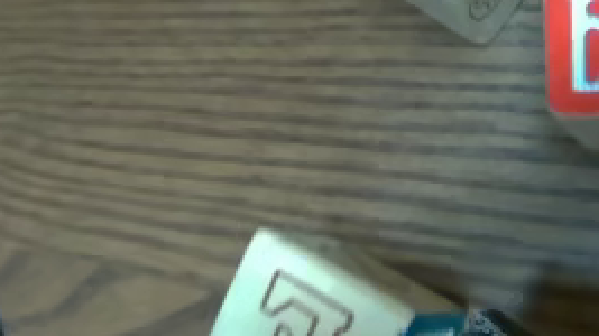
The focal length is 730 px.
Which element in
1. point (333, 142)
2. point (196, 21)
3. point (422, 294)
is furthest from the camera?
point (196, 21)

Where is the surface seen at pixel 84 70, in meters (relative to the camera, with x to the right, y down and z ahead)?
(-0.059, -0.027, 0.194)

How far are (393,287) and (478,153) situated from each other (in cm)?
3.3

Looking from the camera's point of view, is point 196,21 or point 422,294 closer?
point 422,294

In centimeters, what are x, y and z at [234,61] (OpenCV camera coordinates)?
(-1.6, -2.6, 17.1)

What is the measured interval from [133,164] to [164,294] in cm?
3.3

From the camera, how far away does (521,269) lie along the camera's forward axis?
137mm

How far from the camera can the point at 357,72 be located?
15.7 centimetres

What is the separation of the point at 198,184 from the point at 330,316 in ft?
0.20

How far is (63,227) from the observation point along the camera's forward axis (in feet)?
0.62

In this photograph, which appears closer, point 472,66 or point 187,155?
point 472,66

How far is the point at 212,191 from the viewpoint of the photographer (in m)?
0.17

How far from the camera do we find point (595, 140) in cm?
12.3

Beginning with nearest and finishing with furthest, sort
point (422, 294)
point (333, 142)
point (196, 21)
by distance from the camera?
point (422, 294), point (333, 142), point (196, 21)

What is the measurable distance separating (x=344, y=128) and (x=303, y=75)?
1.6 cm

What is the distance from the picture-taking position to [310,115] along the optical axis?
0.16 meters

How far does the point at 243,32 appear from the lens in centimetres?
17.2

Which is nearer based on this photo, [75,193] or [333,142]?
[333,142]

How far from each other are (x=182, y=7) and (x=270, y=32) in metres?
0.03

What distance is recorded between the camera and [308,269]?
12.2cm

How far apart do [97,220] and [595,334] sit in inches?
4.52

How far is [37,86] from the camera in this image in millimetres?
202

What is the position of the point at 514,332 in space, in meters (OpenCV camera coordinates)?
(0.025, 0.019, 0.090)
